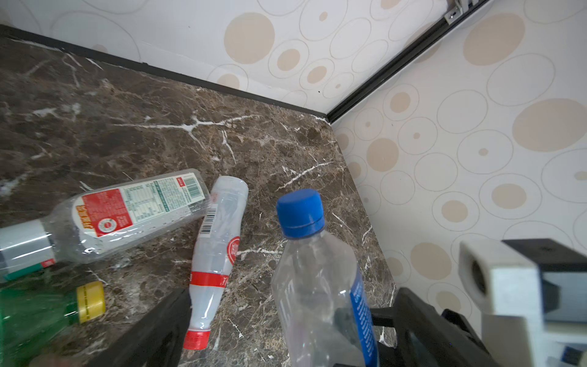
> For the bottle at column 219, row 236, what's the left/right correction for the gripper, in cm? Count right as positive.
-9.5
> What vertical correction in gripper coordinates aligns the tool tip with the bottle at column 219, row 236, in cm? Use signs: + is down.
9.3
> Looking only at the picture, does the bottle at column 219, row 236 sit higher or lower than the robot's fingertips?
Higher.
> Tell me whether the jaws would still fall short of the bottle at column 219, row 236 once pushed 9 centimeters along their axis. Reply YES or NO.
YES.
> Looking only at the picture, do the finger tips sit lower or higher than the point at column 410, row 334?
Higher.
